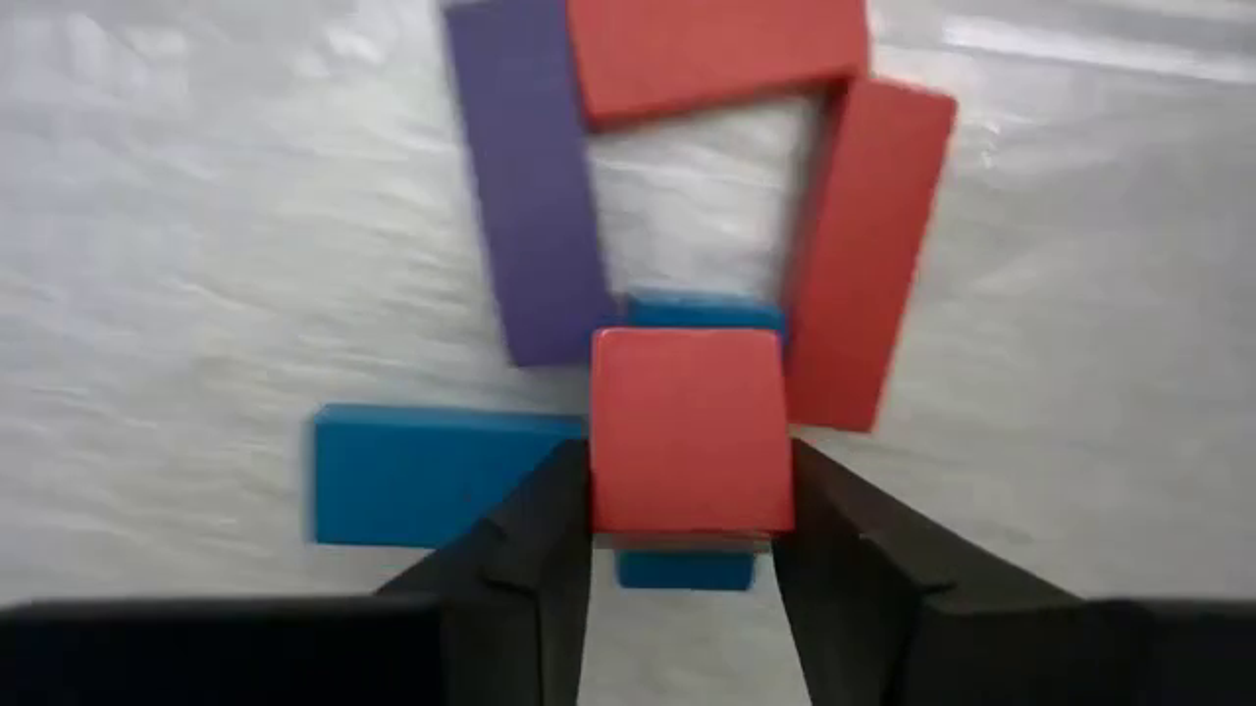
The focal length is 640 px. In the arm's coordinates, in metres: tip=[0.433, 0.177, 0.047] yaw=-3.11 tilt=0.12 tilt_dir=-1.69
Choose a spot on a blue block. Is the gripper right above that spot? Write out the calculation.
Blue block: pixel (442, 471)
Going straight down, the gripper lands at: (691, 462)
Gap right in the image ~ -0.052 m
Gap up in the image ~ -0.015 m
Image right, in the arm's axes = (cos(yaw), sin(yaw)) = (cos(-3.11), sin(-3.11)) = (-1.000, -0.032)
Image up, in the arm's axes = (-sin(yaw), cos(yaw)) = (0.032, -1.000)
Move = gap right * image right + gap up * image up = -0.052 * (-1.000, -0.032) + (-0.015) * (0.032, -1.000) = (0.052, 0.017) m
Goal = tip + move = (0.433, 0.177) + (0.052, 0.017) = (0.485, 0.194) m
Length of the move = sqrt(0.052**2 + 0.017**2) = 0.055 m
Lined up (within 0.02 m)? 0.055 >= 0.02, so no
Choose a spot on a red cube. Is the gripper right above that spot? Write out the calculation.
Red cube: pixel (691, 450)
Going straight down, the gripper lands at: (691, 462)
Gap right in the image ~ -0.003 m
Gap up in the image ~ 0.009 m
Image right, in the arm's axes = (cos(yaw), sin(yaw)) = (cos(-3.11), sin(-3.11)) = (-1.000, -0.032)
Image up, in the arm's axes = (-sin(yaw), cos(yaw)) = (0.032, -1.000)
Move = gap right * image right + gap up * image up = -0.003 * (-1.000, -0.032) + 0.009 * (0.032, -1.000) = (0.003, -0.009) m
Goal = tip + move = (0.433, 0.177) + (0.003, -0.009) = (0.436, 0.168) m
Length of the move = sqrt(0.003**2 + (-0.009)**2) = 0.009 m
Lined up (within 0.02 m)? 0.009 < 0.02, so yes
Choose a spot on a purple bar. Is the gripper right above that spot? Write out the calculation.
Purple bar: pixel (523, 187)
Going straight down, the gripper lands at: (691, 462)
Gap right in the image ~ -0.033 m
Gap up in the image ~ 0.046 m
Image right, in the arm's axes = (cos(yaw), sin(yaw)) = (cos(-3.11), sin(-3.11)) = (-1.000, -0.032)
Image up, in the arm's axes = (-sin(yaw), cos(yaw)) = (0.032, -1.000)
Move = gap right * image right + gap up * image up = -0.033 * (-1.000, -0.032) + 0.046 * (0.032, -1.000) = (0.034, -0.045) m
Goal = tip + move = (0.433, 0.177) + (0.034, -0.045) = (0.467, 0.132) m
Length of the move = sqrt(0.034**2 + (-0.045)**2) = 0.056 m
Lined up (within 0.02 m)? 0.056 >= 0.02, so no
